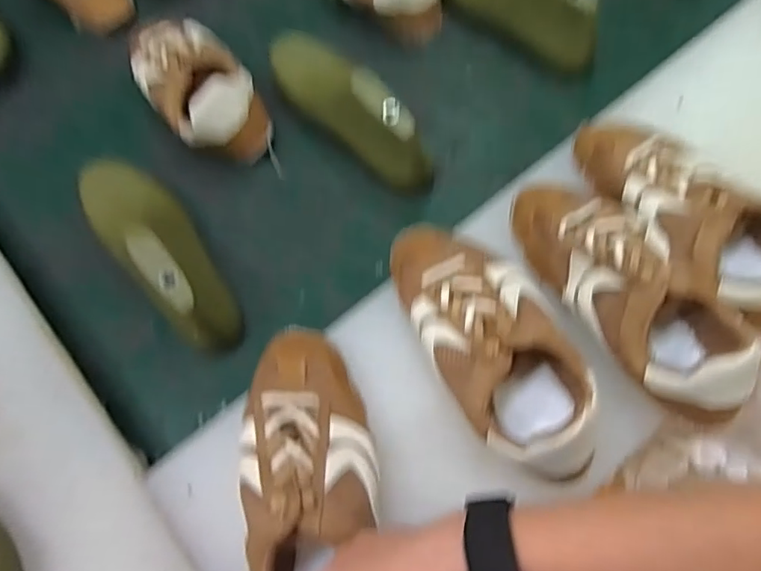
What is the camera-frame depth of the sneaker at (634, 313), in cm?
44.2
